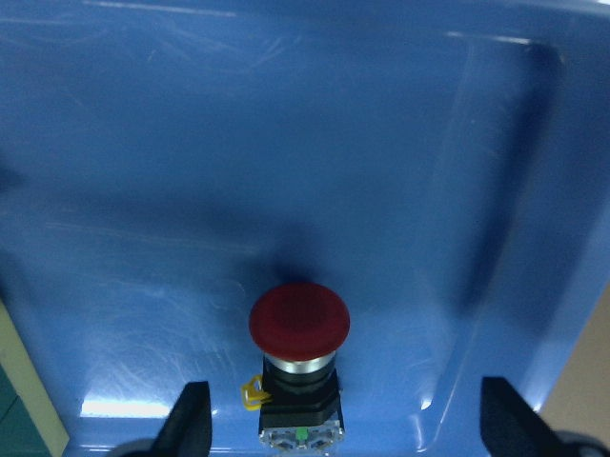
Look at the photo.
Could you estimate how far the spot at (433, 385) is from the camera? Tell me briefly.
Close to 223 mm.

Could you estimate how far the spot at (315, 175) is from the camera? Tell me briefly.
Close to 163 mm.

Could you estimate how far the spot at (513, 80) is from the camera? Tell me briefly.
Close to 148 mm.

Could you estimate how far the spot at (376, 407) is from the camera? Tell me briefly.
Close to 230 mm.

